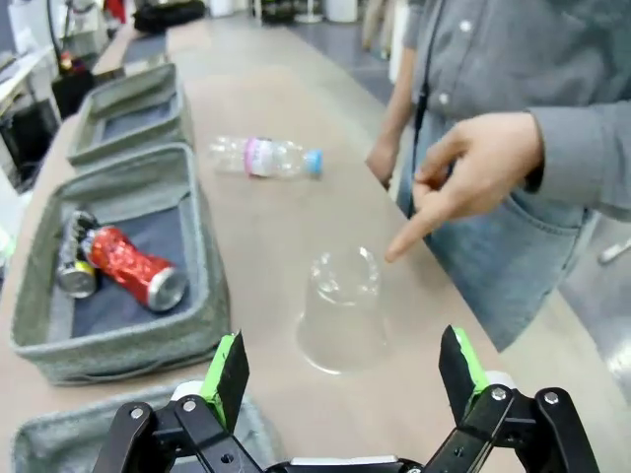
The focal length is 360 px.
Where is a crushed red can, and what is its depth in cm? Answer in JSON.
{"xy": [152, 280], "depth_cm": 33.8}
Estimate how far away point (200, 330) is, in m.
0.306
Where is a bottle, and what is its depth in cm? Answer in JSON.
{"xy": [254, 157], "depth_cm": 50.7}
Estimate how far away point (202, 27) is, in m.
1.675
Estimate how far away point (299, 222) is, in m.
0.471
